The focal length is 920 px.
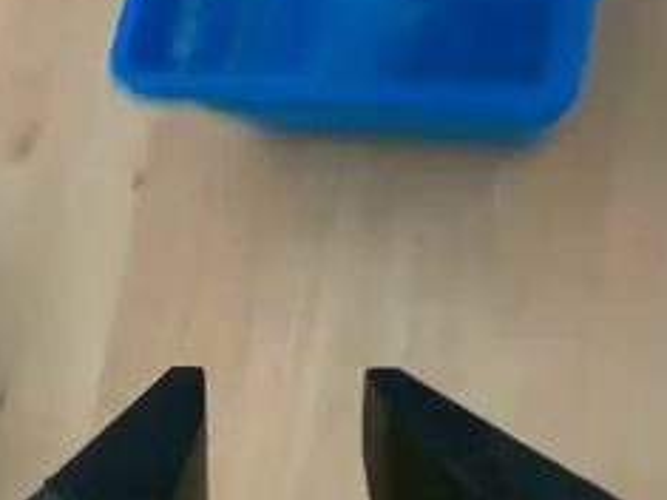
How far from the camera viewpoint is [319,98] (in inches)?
8.43

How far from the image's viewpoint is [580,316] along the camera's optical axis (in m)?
0.247

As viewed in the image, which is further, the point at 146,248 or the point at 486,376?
the point at 146,248

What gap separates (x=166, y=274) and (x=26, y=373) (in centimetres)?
5.8

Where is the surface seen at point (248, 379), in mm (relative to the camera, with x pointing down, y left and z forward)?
(38, 26, 268)

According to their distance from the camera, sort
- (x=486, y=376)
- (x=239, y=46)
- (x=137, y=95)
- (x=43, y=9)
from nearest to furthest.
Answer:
1. (x=137, y=95)
2. (x=486, y=376)
3. (x=239, y=46)
4. (x=43, y=9)

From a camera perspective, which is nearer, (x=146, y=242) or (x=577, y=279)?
(x=577, y=279)

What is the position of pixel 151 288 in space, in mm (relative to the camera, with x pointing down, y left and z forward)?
(12, 58, 285)

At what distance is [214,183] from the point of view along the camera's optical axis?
0.289 meters

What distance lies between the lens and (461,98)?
202 mm

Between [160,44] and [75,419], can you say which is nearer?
[160,44]

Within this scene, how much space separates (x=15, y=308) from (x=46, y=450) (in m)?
0.050

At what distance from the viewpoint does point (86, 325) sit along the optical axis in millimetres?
289

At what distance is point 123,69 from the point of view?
0.745ft

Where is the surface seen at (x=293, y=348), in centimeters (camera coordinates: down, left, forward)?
(2.8, 1.2, 26.7)

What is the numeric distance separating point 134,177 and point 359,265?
83 millimetres

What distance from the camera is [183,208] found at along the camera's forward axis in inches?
11.41

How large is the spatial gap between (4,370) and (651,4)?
0.224 meters

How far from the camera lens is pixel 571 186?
0.257 meters

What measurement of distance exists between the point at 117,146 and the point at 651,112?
16.2 centimetres

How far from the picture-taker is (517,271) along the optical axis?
255mm

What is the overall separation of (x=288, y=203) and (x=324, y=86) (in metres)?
0.071

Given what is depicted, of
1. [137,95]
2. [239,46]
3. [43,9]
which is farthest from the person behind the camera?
[43,9]
